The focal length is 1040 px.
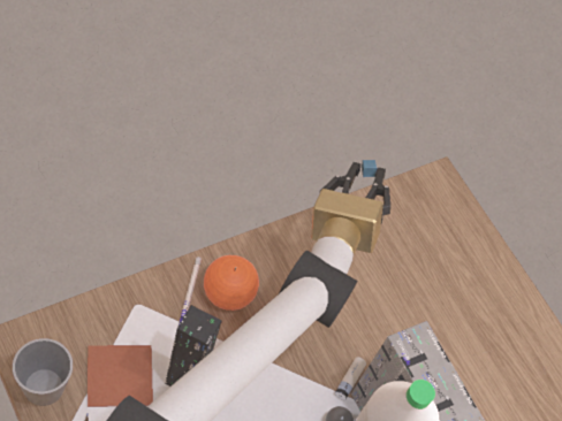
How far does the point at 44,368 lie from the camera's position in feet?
4.72

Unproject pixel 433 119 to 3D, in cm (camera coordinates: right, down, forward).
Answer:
(41.4, -24.8, 282.9)

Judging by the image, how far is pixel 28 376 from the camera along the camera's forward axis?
1427mm

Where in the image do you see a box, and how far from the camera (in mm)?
(450, 404), 1300 mm

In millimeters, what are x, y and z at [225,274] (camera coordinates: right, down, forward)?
(-80, 91, 1488)

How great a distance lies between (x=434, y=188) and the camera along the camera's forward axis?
5.647 ft

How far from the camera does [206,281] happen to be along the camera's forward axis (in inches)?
59.15

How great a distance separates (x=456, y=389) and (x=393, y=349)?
0.305 feet

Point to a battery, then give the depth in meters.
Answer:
(350, 379), 1.496 meters

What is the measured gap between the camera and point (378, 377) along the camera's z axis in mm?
1399

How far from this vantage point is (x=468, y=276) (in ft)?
5.39

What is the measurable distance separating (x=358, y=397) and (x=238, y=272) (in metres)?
0.25

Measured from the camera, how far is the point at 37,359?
1.42 meters

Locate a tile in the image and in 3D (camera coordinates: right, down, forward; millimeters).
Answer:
(119, 374), at (-226, 229, 1453)

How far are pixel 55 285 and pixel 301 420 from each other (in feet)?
3.51

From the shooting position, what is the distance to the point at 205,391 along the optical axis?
101.0 centimetres
